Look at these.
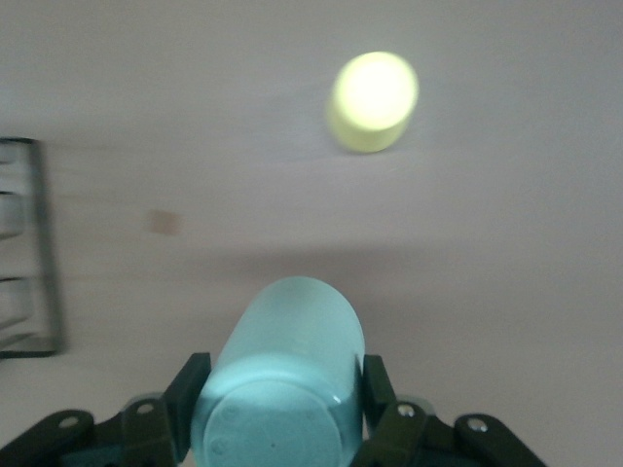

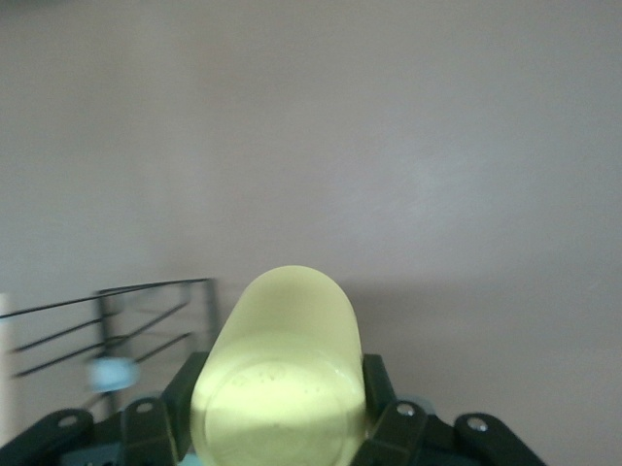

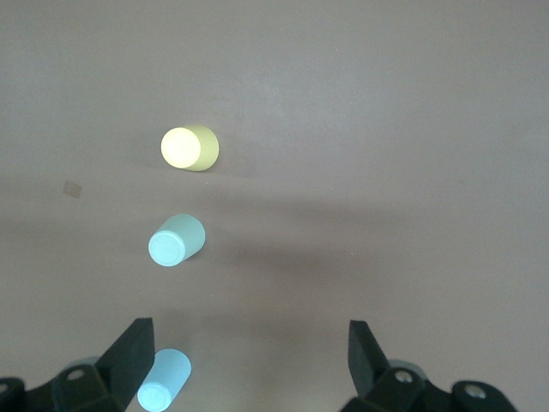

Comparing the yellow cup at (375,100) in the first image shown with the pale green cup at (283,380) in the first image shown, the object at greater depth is the yellow cup.
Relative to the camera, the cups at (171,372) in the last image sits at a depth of 560 millimeters.
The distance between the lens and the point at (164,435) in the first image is 99 millimeters.
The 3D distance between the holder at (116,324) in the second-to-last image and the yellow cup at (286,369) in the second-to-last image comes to 362 millimeters.
